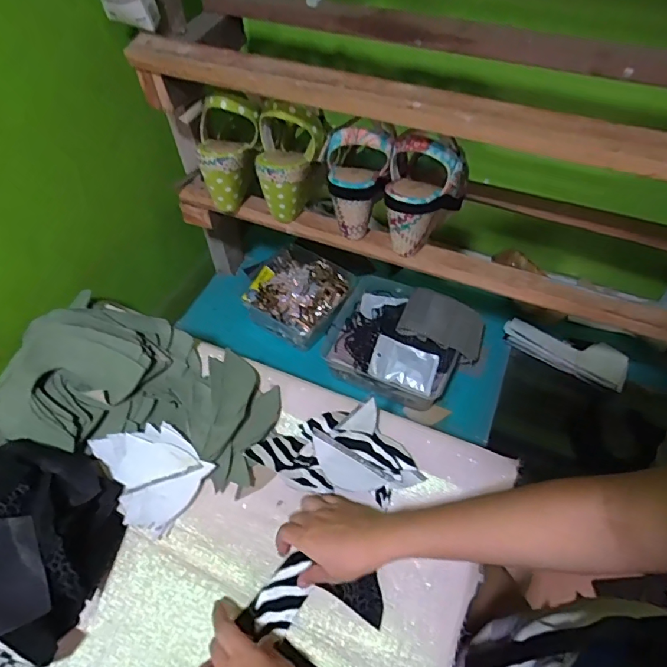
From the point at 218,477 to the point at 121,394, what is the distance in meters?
0.157

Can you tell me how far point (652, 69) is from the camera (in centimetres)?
48.6

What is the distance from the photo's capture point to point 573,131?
1.385 ft

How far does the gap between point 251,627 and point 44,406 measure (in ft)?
1.120

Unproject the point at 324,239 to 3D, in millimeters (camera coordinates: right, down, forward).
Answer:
(-12, -127, 638)

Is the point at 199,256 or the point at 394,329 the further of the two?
the point at 199,256

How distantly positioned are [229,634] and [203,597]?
0.253ft

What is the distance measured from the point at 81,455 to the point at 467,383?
1.828 feet

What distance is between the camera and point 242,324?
0.863m

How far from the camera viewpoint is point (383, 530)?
42.9 cm

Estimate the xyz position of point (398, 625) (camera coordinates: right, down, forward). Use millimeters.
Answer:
(65, 292, 473)

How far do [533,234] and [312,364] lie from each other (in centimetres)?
47.3

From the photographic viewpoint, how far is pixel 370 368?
2.341 feet

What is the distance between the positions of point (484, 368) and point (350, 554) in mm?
445

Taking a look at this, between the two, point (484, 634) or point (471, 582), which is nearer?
point (471, 582)

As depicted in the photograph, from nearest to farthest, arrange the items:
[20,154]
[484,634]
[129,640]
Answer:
[129,640]
[20,154]
[484,634]

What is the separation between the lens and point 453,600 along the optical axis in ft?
1.597

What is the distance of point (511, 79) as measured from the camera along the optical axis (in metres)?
0.662

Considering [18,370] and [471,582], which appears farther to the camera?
[18,370]

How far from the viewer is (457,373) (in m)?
0.780

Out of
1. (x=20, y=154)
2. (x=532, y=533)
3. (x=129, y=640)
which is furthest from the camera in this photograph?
(x=20, y=154)

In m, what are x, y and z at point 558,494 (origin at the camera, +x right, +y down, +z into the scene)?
(0.176, 0.126, 0.371)

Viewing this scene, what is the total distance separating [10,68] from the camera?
1.673ft
